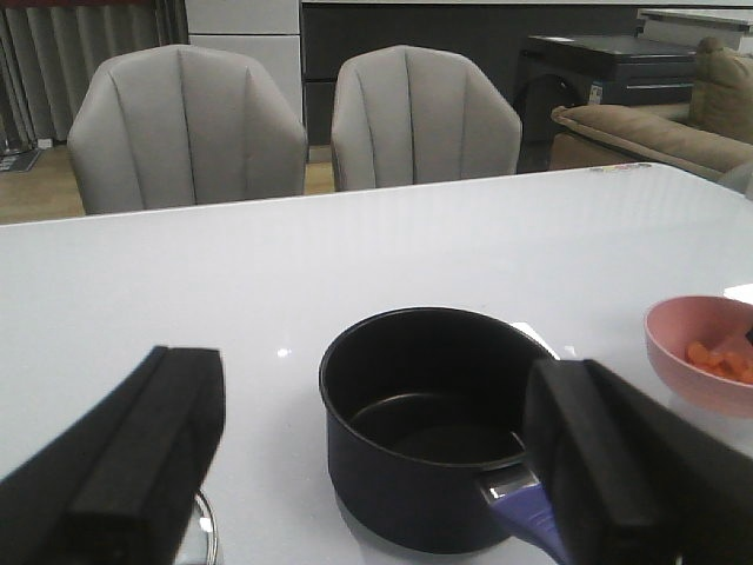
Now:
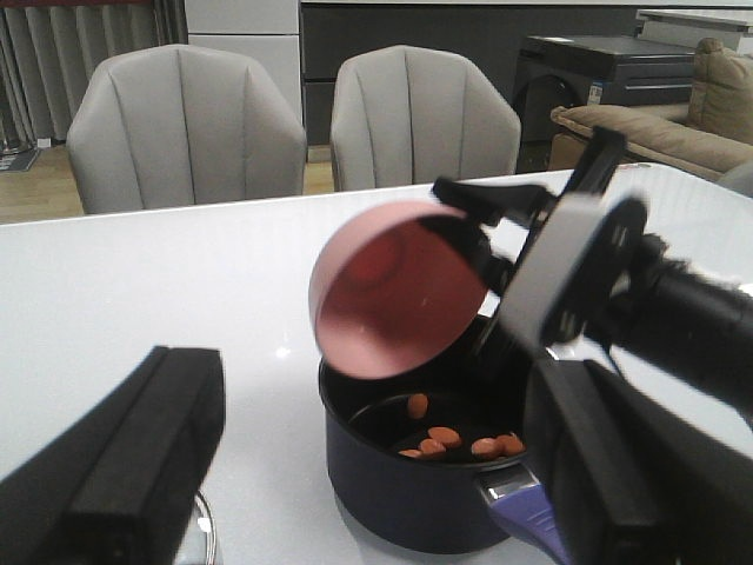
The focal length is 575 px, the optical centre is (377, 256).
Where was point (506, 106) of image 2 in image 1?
[507, 106]
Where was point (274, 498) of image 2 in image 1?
[275, 498]
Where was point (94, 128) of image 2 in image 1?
[95, 129]
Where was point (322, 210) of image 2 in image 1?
[324, 209]
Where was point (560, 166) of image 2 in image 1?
[561, 166]
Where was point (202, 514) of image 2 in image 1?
[203, 514]
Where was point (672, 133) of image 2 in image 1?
[673, 133]
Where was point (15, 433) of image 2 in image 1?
[17, 433]
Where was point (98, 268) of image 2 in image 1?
[99, 269]
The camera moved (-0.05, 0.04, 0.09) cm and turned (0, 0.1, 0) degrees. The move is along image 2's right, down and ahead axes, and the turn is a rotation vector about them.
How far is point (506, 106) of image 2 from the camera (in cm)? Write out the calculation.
Match in image 1: (507, 106)
Lens distortion: small
Without the rotation = (507, 106) rotated by (0, -0.1, 0) degrees = (506, 106)
Shift in x = 506 - 506 = 0 px, too small to triangulate
Estimated depth ≈ 132.1 cm
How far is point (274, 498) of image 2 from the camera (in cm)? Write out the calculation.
Match in image 1: (275, 498)
Lens distortion: small
Without the rotation = (275, 498) rotated by (0, -0.1, 0) degrees = (274, 498)
Shift in x = 274 - 274 = 0 px, too small to triangulate
Estimated depth ≈ 40.2 cm
